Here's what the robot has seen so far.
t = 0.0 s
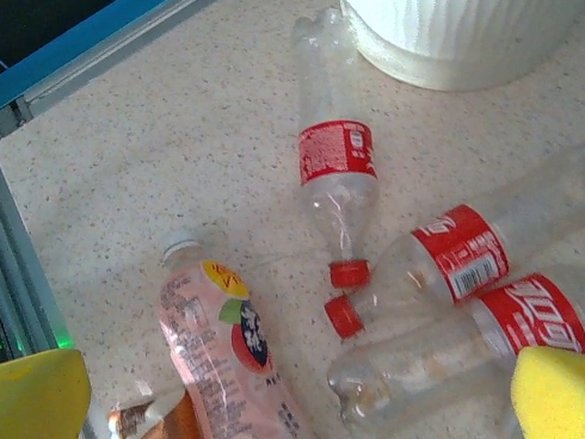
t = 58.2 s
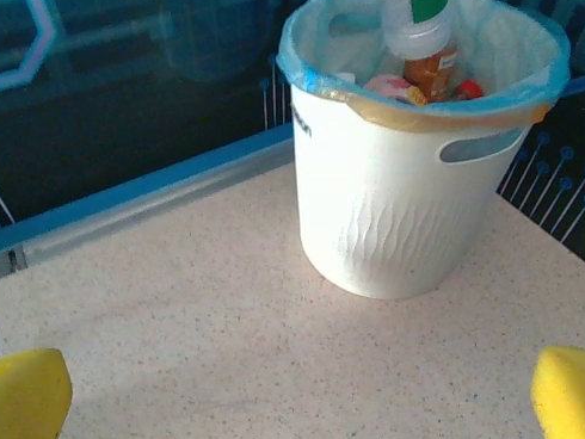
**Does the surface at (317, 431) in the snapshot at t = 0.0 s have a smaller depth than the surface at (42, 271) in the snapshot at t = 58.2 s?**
yes

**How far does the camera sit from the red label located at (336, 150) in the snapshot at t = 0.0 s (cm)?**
36.3 cm

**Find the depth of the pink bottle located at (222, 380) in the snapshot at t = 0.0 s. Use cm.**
31.7 cm

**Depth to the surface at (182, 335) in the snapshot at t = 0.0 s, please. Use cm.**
33.1 cm

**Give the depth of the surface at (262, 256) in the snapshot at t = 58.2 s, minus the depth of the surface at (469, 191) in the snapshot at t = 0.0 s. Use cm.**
24.5 cm

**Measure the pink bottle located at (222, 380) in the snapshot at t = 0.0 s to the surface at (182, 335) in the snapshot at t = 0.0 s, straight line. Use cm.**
4.3 cm

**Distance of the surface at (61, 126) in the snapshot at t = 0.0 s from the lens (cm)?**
49.2 cm

